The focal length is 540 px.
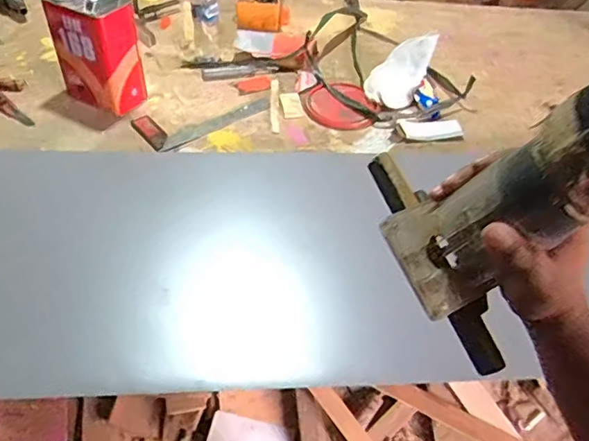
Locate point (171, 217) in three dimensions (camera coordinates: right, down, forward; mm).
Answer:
(-276, -9, 1226)

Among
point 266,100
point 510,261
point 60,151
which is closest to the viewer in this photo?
point 510,261

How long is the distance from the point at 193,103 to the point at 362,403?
95.4 cm

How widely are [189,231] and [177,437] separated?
0.649 metres

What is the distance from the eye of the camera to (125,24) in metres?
1.143

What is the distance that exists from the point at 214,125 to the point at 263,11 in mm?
521

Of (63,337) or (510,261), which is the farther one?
(63,337)

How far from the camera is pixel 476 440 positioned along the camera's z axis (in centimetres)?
156.9

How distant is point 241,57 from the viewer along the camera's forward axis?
4.778 ft

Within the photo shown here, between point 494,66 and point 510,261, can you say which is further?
point 494,66

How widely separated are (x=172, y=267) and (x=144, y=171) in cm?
23.1

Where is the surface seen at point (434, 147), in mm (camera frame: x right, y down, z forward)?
(314, -164, 1188)

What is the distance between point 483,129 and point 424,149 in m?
0.173

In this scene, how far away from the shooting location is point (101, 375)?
4.226 ft

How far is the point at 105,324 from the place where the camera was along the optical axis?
1.286 meters

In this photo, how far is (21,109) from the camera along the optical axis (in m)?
1.241

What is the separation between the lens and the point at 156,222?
1234mm

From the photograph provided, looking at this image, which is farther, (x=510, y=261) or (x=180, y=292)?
(x=180, y=292)

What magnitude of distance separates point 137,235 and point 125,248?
0.044 meters

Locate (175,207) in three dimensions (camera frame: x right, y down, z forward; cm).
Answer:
(-26.7, -3.0, 121.9)

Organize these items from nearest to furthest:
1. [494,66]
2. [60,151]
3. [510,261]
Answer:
[510,261]
[60,151]
[494,66]

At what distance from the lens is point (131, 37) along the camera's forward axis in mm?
1166

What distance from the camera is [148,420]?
1.538m
